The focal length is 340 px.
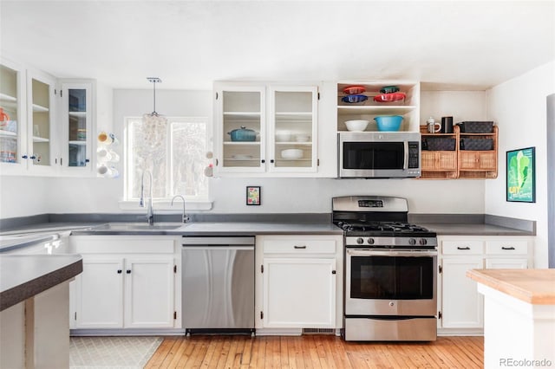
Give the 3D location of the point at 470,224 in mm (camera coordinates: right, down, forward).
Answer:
(1885, 394, 3316)

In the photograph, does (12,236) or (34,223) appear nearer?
(12,236)

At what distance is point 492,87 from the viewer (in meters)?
3.28

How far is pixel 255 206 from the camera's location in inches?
135

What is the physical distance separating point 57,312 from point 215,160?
2127 mm

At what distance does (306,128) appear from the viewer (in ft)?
10.4

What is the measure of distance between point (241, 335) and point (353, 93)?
236 cm

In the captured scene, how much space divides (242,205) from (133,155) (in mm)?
1220

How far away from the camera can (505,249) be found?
2.82 metres

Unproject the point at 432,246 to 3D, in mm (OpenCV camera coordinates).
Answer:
(1259, 504, 2760)

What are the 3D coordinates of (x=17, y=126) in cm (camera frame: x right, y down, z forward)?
(-194, -44, 254)

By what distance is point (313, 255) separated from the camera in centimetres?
281

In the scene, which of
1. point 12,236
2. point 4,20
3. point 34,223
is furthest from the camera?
point 34,223

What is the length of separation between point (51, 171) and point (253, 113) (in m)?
1.83

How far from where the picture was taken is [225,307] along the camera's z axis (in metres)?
2.78

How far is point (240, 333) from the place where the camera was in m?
2.84

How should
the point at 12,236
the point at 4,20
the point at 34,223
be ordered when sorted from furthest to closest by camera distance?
the point at 34,223 > the point at 12,236 > the point at 4,20

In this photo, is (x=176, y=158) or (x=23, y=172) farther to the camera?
(x=176, y=158)

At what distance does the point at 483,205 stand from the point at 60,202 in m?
4.24

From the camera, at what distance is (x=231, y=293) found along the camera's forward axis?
277cm

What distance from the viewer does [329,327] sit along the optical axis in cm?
283

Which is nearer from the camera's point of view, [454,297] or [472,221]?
[454,297]

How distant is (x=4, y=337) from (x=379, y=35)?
2258 mm
